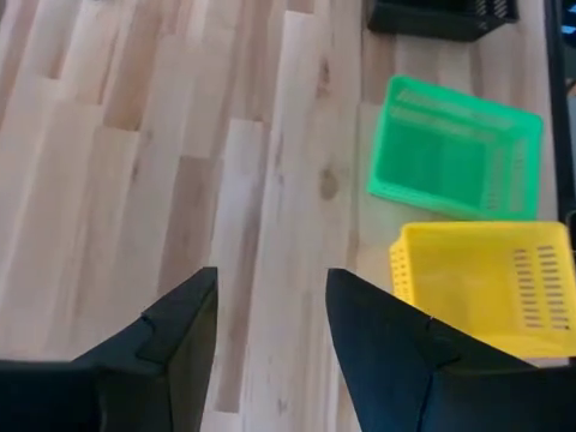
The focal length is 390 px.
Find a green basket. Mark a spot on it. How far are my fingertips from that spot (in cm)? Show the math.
Where the fingertips would meet: pixel (280, 287), depth ≈ 11.0 cm
Green basket: pixel (459, 143), depth ≈ 41.9 cm
Forward = object depth − fingertip depth = 41.9 − 11.0 = 30.9 cm
Right of the fingertips ≈ 22.3 cm
Down from the fingertips ≈ -10.1 cm
Straight-line distance = √(forward² + right² + down²) = √(30.9² + 22.3² + (-10.1)²) = 39.4 cm
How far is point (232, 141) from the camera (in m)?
0.402
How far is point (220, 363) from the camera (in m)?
0.353
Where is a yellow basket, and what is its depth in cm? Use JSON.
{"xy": [485, 274], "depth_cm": 38.9}
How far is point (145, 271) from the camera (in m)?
0.365
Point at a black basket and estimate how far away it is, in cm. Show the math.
Position in the image: (455, 19)
Edges: (369, 21), (516, 21)
Size in the image = 516 − 369 = 147 px
Actual size ≈ 15.5 cm
Depth = focal length × actual size ÷ size in the image = 390 × 15.5 ÷ 147 = 41.1 cm
